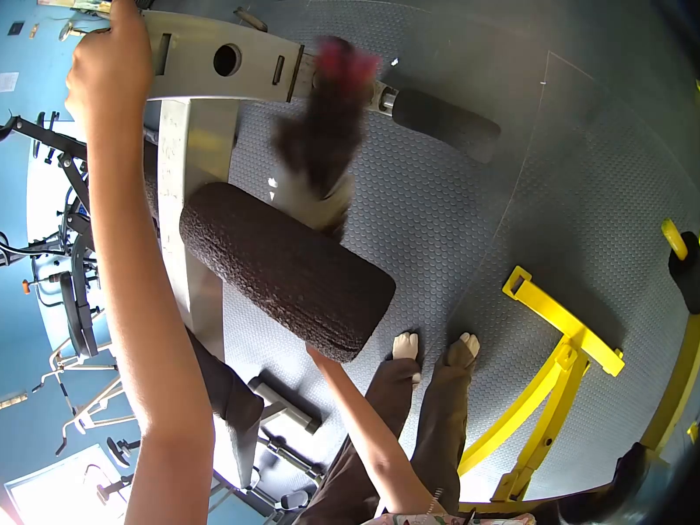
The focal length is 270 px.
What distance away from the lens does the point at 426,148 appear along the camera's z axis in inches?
29.49

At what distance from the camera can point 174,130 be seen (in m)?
0.15

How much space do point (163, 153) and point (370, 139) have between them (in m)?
0.74

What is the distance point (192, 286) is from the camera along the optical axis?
23.3cm

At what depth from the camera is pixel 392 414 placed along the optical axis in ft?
2.37

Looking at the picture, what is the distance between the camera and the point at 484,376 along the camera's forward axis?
80.1 cm

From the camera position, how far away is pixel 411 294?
0.84 m

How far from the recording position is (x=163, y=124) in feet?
0.51

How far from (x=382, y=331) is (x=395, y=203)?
0.43 meters

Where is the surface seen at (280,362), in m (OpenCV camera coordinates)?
(-0.311, 0.460, 1.145)

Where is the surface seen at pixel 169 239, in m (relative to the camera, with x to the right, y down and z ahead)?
(-0.167, -0.021, 0.211)

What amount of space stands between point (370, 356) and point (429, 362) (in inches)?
8.46

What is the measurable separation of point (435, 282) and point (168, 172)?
0.77 meters

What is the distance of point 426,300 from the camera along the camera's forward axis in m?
0.83

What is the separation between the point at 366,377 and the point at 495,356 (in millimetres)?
484

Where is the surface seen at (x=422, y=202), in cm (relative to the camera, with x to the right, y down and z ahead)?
(22.1, -18.0, 78.7)

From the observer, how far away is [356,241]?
88.1 cm
